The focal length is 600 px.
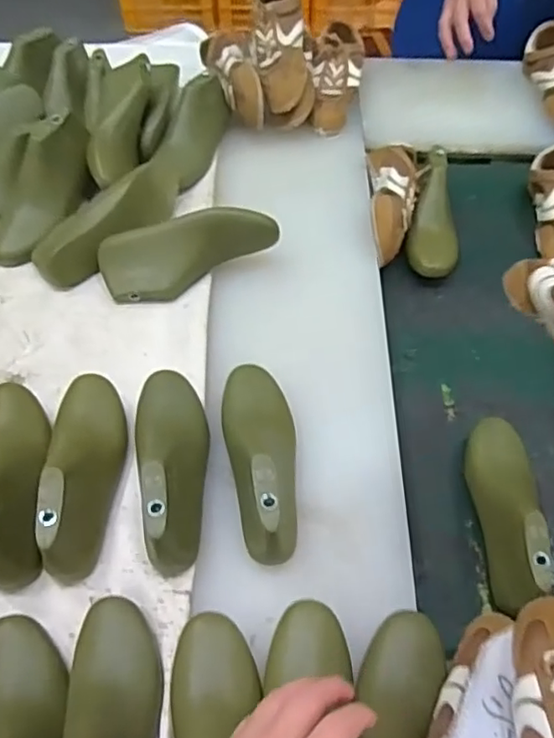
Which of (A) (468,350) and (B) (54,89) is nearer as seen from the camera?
(A) (468,350)

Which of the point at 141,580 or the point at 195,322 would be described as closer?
the point at 141,580

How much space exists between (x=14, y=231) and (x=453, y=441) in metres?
0.658

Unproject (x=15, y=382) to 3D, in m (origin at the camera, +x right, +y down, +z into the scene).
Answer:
(-0.313, 0.021, 0.721)

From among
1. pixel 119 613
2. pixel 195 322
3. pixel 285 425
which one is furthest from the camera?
pixel 195 322

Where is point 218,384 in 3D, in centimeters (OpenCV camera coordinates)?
(-7.0, 2.3, 72.0)

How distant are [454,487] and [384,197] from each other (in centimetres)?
43.1

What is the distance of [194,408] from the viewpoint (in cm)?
67.9

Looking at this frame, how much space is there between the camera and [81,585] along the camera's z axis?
567 mm

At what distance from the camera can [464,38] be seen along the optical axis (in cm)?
104.3

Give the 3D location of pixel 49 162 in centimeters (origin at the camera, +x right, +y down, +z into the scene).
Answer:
(-31.1, -27.1, 87.7)

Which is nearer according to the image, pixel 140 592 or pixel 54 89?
pixel 140 592

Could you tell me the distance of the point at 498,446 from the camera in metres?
0.683

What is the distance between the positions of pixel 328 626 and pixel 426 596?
0.142 meters

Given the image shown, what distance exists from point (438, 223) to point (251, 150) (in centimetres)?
31.8

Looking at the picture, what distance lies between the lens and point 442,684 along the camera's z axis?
47.8 cm

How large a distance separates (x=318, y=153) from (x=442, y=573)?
690mm

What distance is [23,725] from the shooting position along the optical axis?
0.452 metres

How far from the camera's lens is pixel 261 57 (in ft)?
3.353

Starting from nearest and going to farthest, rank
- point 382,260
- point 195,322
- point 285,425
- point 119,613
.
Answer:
point 119,613 < point 285,425 < point 195,322 < point 382,260

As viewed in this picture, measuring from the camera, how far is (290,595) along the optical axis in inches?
22.15

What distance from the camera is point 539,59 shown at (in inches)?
43.99

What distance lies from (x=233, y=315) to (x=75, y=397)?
0.773 feet
